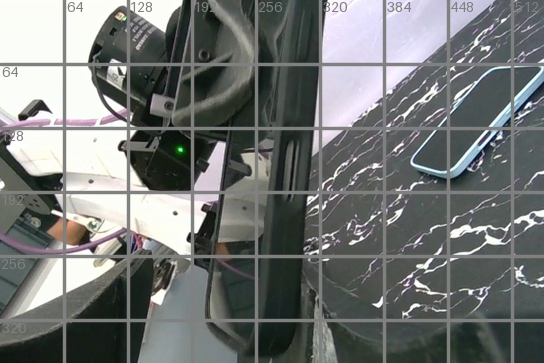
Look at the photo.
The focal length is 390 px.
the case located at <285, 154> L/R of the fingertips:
right
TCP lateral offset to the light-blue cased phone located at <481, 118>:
right by 28.3cm
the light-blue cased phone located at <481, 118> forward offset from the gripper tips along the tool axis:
26.5cm
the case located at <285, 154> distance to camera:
10.9cm
